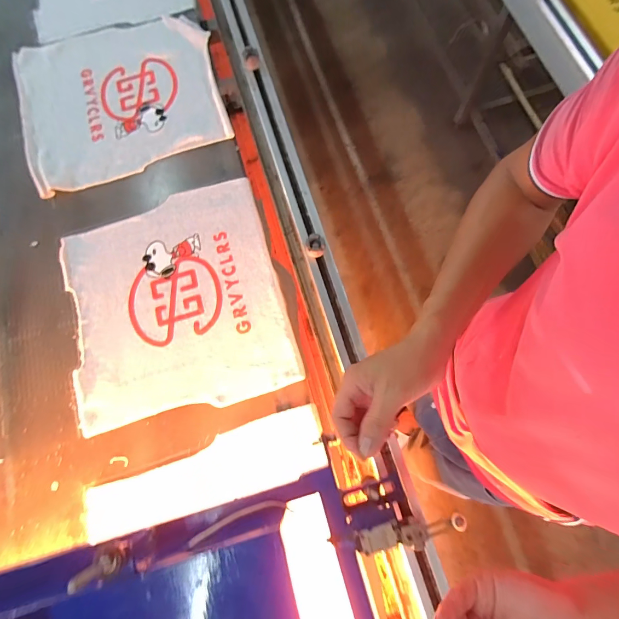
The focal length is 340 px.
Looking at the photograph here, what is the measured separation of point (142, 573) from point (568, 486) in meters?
0.490

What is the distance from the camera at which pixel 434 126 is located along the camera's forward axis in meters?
1.569

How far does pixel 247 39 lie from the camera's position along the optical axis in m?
0.823

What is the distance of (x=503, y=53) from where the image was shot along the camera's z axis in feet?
4.623

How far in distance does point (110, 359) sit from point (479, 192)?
0.678m

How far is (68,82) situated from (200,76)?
1.057ft

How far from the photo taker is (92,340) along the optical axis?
0.678m

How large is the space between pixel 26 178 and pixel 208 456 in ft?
2.392

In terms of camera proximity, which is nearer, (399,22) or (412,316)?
(412,316)

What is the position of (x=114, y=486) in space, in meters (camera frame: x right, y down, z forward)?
(-0.339, 0.309, 0.606)

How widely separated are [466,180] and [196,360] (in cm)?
139.1

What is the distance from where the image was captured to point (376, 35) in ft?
5.941

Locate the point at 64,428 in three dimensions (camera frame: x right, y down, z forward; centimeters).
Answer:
(-45.0, 21.9, 63.9)

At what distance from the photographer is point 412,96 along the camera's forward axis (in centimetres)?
161.4

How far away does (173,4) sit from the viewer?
0.872m

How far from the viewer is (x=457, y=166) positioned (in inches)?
59.19

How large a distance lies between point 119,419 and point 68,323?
22.0 cm

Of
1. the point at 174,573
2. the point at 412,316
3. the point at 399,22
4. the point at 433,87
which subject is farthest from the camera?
the point at 399,22

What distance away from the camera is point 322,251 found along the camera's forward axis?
25.78 inches

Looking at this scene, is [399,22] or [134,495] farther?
[399,22]

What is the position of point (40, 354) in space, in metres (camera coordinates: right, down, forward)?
(-0.519, 0.088, 0.671)

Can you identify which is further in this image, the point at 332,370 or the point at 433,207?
the point at 433,207

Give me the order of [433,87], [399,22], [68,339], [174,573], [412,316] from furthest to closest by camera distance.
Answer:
[399,22]
[433,87]
[412,316]
[68,339]
[174,573]
